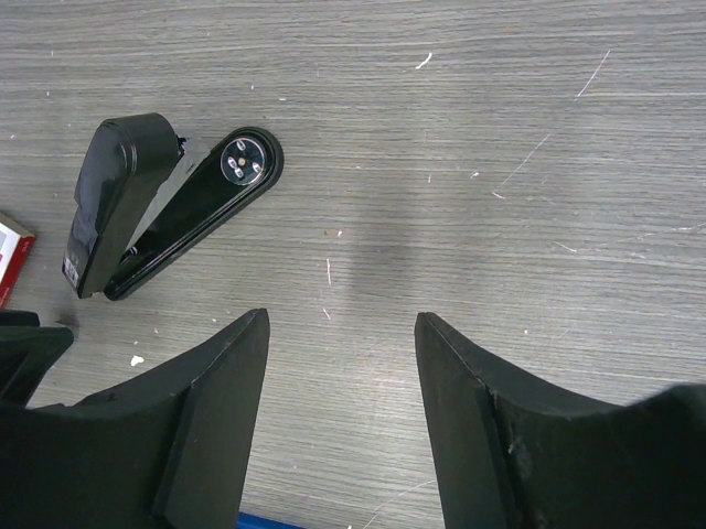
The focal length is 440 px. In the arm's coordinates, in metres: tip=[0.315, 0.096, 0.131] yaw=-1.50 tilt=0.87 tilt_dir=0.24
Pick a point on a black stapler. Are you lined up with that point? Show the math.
Black stapler: at (118, 247)
Where the gripper would land if lowered vertically: (381, 294)
Offset right in the picture ~ -0.139 m
Offset up in the picture ~ 0.028 m
Picture right, in the arm's axes = (cos(yaw), sin(yaw)) = (cos(-1.50), sin(-1.50)) = (0.071, -0.997)
Picture up, in the arm's axes = (-sin(yaw), cos(yaw)) = (0.997, 0.071)
Move = offset right * picture right + offset up * picture up = -0.139 * (0.071, -0.997) + 0.028 * (0.997, 0.071) = (0.018, 0.141) m
Target = tip + move = (0.315, 0.096) + (0.018, 0.141) = (0.333, 0.237) m
Distance to move = sqrt(0.018**2 + 0.141**2) = 0.142 m
Lined up (within 0.02 m)? 0.142 >= 0.02, so no
